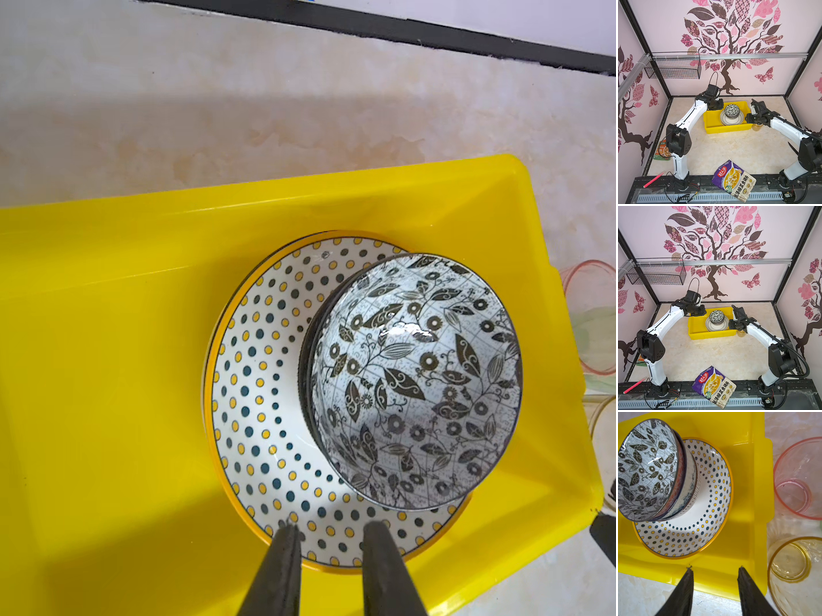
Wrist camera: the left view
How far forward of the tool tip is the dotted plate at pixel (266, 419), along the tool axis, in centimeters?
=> 14.2 cm
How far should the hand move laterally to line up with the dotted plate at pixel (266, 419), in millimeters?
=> left by 38 mm
